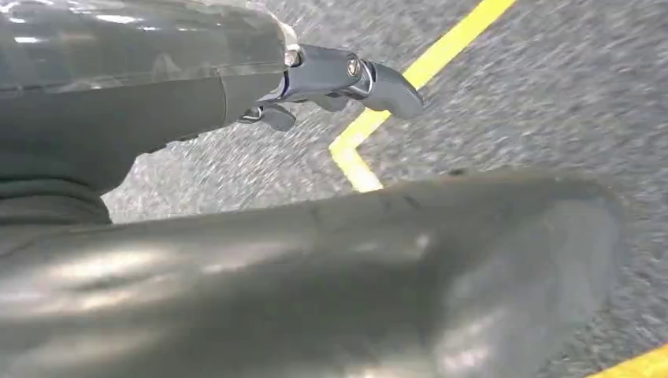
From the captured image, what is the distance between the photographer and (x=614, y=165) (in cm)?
51.4

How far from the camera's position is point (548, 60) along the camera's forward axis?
539mm

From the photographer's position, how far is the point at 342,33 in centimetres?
66.5

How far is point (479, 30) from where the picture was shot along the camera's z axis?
22.56 inches

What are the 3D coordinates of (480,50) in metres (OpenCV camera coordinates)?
(0.243, -0.242, 0.575)

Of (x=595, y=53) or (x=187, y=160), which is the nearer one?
(x=595, y=53)

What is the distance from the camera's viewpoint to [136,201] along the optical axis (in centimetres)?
88.7

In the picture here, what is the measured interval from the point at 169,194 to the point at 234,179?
20.2 centimetres

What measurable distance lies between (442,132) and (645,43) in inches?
12.26

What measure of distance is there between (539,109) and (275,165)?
51.0 cm

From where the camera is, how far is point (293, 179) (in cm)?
72.1

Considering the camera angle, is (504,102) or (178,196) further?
(178,196)

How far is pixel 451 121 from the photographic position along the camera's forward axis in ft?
1.968

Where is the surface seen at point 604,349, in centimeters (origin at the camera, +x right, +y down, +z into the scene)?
(42.5, 25.4, 53.4)

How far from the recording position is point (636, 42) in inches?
19.58

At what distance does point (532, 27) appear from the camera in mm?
545

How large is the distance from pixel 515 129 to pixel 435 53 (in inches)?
7.63

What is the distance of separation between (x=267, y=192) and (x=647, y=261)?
0.679m

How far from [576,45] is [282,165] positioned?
564 millimetres

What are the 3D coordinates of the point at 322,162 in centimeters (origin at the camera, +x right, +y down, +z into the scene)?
(-3.4, -5.8, 69.4)

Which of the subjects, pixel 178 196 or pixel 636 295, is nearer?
pixel 636 295
